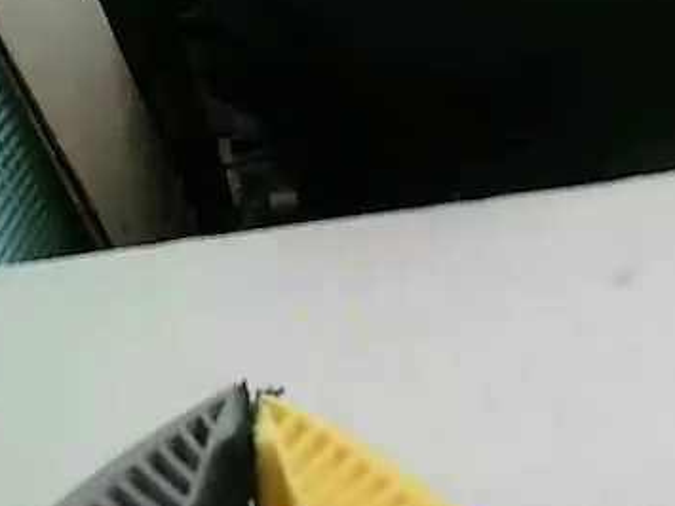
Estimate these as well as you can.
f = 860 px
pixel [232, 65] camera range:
30.8 inches.
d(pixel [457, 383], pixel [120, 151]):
38.9 inches.
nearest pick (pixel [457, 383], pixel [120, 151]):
Pixel [457, 383].
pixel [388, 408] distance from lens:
16.0 inches.
